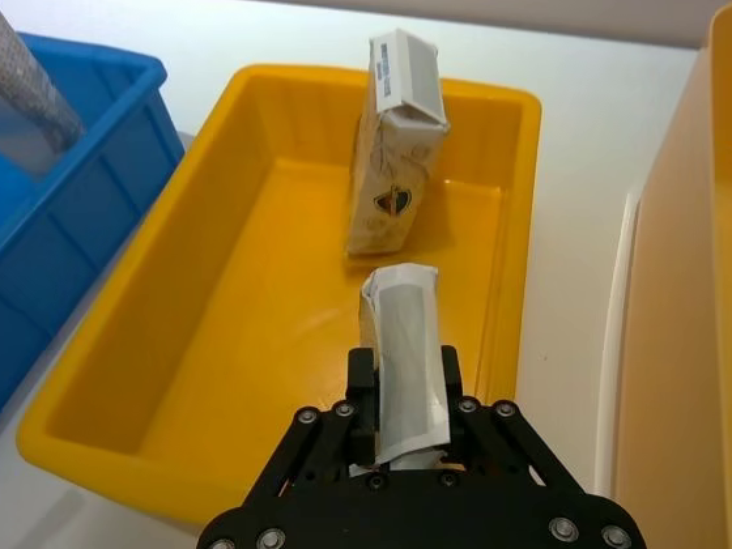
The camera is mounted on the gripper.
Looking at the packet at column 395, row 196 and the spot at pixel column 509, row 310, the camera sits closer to the spot at pixel column 509, row 310.
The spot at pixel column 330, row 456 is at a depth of 13.8 cm.
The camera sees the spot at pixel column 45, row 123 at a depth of 30.8 cm.
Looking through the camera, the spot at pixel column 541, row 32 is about 45.7 cm away.
